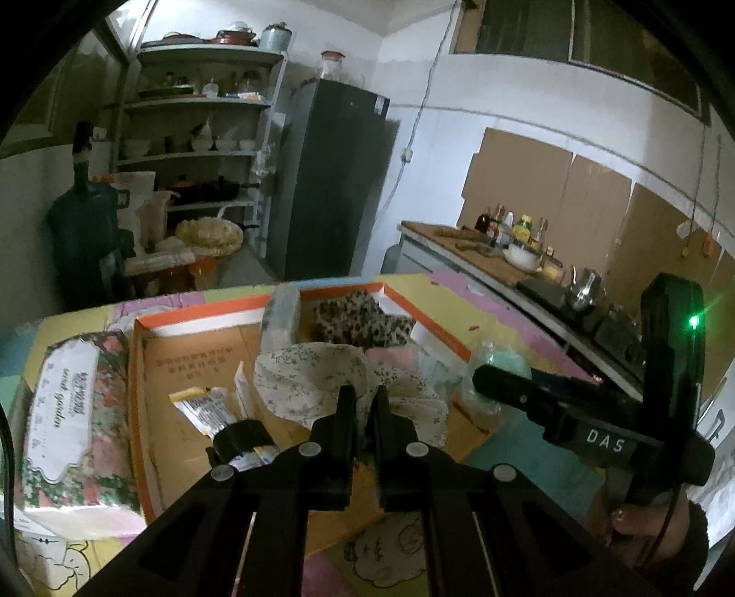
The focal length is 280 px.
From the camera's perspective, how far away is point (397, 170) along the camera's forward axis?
1882mm

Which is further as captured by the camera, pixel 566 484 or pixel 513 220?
pixel 513 220

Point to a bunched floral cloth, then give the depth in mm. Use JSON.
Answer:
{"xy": [313, 372], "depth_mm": 129}

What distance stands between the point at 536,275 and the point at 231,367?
1178 mm

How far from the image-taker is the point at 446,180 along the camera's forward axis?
1575 millimetres

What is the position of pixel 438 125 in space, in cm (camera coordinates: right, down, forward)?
(48.7, -129.9, 149.5)

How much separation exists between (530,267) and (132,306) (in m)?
1.22

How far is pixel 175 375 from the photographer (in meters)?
0.20

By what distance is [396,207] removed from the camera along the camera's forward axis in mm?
1974

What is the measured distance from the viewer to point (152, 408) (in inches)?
6.47

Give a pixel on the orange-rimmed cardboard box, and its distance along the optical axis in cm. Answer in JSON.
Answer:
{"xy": [138, 395], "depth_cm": 15.4}

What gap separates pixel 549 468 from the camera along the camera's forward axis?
0.19 metres

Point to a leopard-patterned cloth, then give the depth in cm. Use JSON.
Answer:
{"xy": [363, 317], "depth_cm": 29.1}

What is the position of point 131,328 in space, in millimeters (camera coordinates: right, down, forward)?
(-253, 8, 227)

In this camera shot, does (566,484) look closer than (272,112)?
Yes

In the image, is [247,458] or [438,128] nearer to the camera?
[247,458]

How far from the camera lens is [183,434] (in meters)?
0.16

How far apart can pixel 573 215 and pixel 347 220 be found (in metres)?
1.55

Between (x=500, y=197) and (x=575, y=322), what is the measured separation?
0.91m

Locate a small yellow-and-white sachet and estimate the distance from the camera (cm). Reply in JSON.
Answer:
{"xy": [202, 404], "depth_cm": 15.2}

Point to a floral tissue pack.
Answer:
(69, 413)

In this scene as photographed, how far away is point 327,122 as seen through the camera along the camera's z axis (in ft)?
4.69
